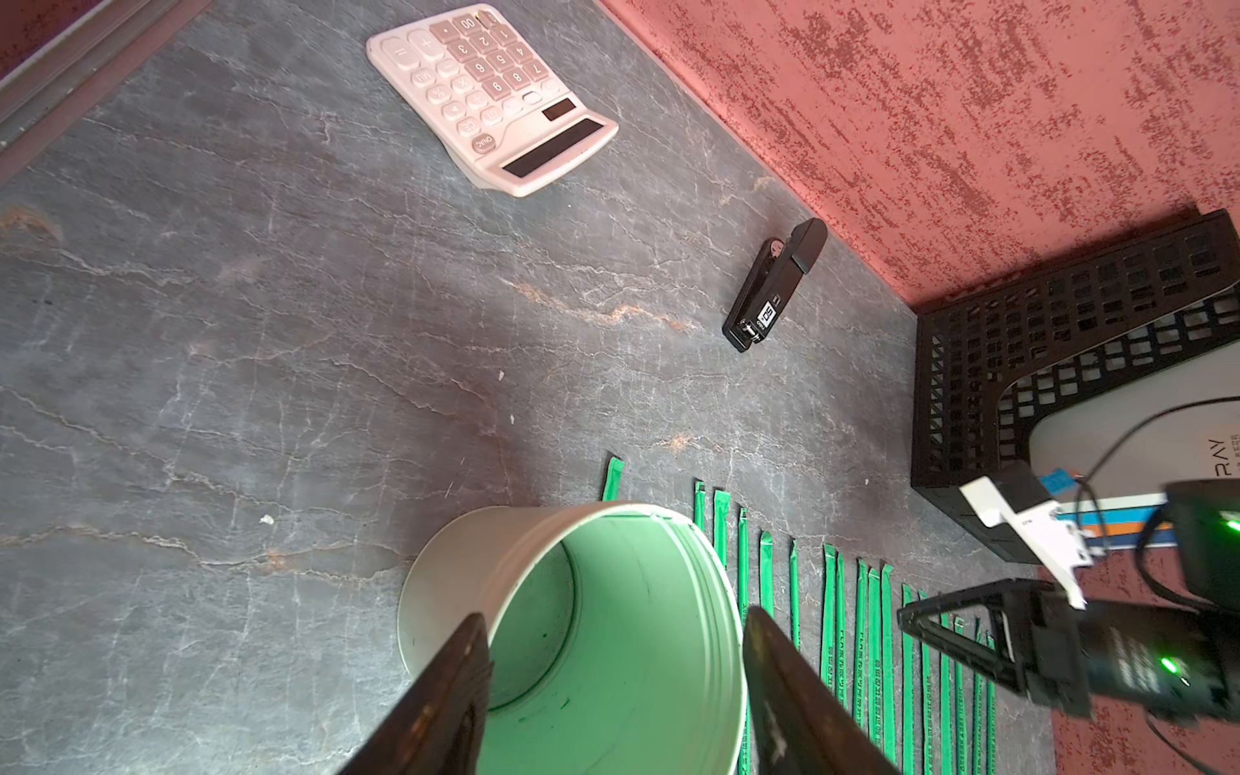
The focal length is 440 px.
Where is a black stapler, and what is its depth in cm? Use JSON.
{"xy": [785, 259], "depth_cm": 42.5}
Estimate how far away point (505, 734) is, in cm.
22.6
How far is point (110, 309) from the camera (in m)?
0.21
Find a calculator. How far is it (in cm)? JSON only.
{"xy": [514, 127], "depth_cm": 31.4}
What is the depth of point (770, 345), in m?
0.46
